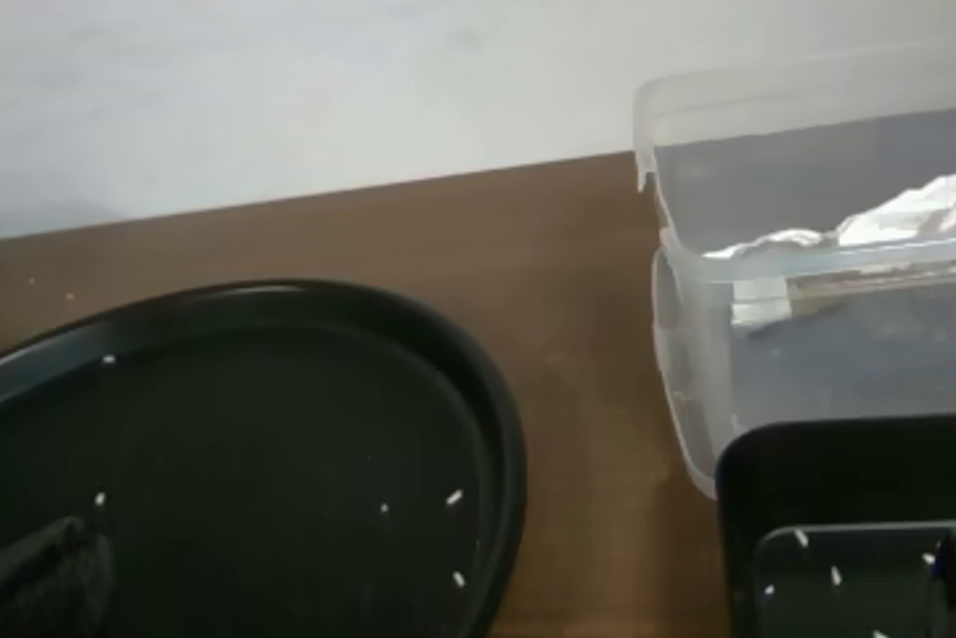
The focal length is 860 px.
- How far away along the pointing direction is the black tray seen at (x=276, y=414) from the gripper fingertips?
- Something like 26.8 cm.
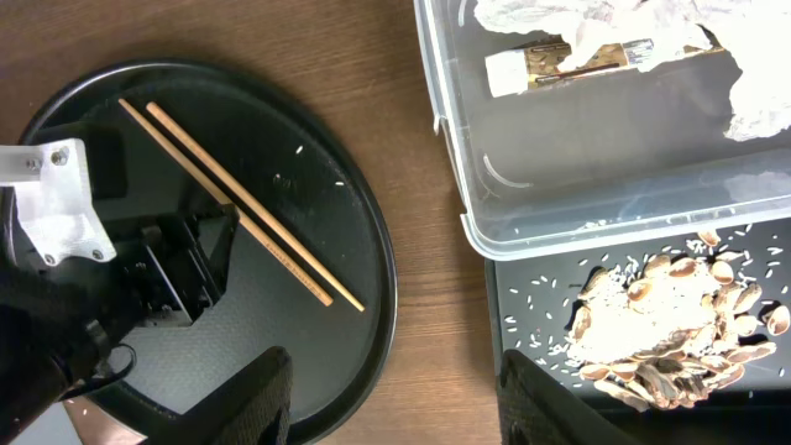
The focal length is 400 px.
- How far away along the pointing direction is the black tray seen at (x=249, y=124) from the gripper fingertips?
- Something like 24.9 cm.
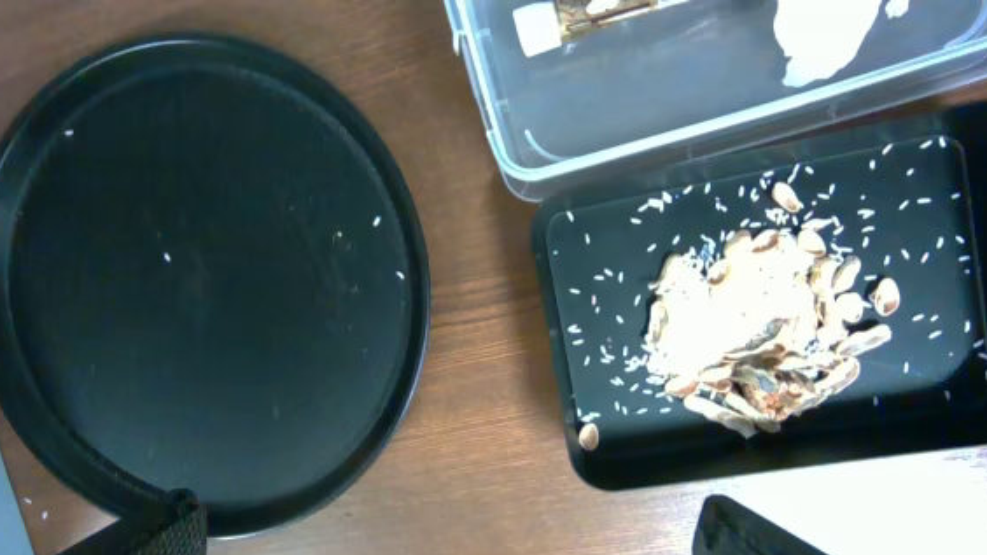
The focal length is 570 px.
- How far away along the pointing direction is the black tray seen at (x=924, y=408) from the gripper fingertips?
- Something like 22.4 cm.
